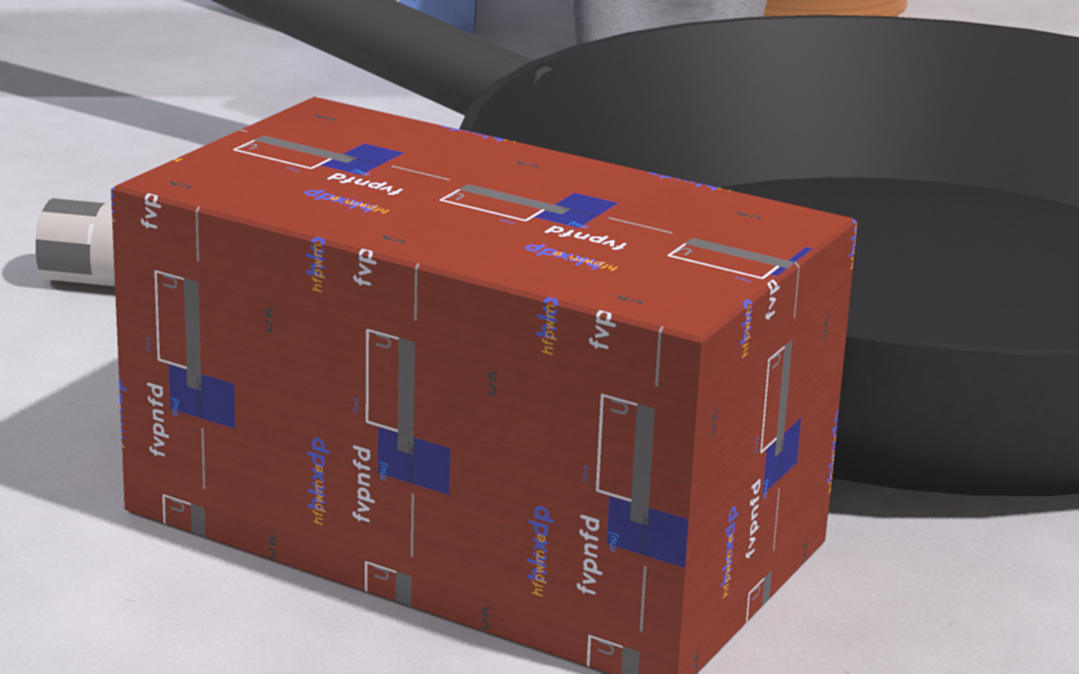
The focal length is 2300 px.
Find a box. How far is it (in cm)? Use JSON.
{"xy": [484, 377], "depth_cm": 42.1}
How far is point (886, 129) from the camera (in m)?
0.674
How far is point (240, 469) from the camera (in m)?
0.460
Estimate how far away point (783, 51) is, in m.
0.673
